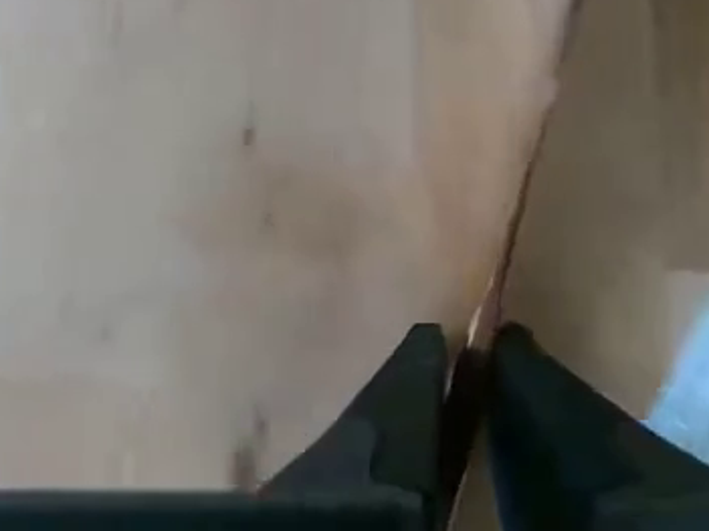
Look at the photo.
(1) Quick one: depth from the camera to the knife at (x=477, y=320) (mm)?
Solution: I'd say 95 mm.
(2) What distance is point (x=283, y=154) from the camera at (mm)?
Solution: The depth is 98 mm.
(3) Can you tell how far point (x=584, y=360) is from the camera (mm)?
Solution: Around 93 mm.
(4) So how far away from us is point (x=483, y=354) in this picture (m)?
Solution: The depth is 0.094 m.
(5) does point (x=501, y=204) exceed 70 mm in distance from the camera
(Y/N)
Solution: Y
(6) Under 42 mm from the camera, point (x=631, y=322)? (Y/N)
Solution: N
